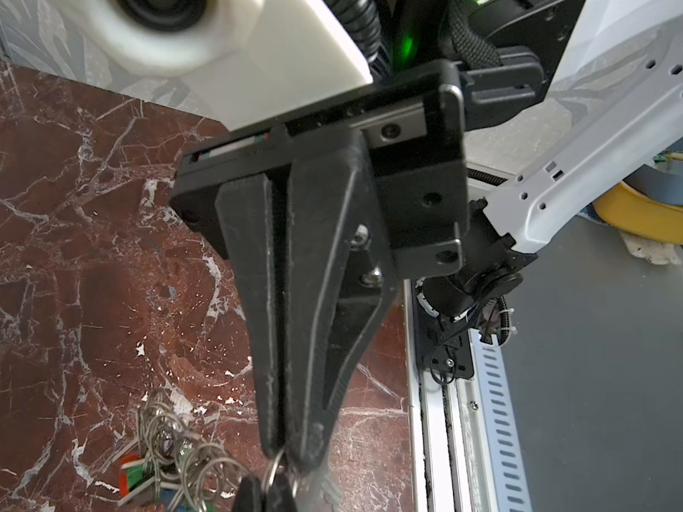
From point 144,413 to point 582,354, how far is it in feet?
1.869

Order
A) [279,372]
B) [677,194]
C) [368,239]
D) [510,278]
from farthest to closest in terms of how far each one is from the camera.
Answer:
[677,194] > [510,278] > [368,239] > [279,372]

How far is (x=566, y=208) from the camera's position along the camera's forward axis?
1.316ft

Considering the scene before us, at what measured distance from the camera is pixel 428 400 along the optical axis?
457 mm

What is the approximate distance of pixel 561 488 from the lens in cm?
45.3

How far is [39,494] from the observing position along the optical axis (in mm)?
267

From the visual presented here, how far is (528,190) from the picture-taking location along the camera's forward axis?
0.407m

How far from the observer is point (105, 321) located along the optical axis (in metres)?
0.370

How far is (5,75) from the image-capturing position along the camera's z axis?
1.715 feet

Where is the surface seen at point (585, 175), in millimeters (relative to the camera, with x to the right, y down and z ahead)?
(204, -63, 383)

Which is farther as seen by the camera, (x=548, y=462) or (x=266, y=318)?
(x=548, y=462)

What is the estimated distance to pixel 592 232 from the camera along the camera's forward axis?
0.766m

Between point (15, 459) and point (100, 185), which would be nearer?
point (15, 459)

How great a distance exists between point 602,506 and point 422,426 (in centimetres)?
20.5

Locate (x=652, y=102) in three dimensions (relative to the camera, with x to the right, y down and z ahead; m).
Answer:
(0.227, -0.106, 0.348)

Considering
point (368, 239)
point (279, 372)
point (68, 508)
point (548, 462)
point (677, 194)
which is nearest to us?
point (279, 372)

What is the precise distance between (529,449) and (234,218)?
47.8 cm

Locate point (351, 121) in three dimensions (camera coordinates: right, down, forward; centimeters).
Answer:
(0.2, -3.9, 12.5)

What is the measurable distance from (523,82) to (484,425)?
0.370m

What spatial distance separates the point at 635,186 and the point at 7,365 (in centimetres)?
90.0

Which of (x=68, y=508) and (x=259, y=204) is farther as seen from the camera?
(x=68, y=508)

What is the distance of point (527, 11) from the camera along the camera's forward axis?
207 millimetres

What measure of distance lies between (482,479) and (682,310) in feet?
1.627
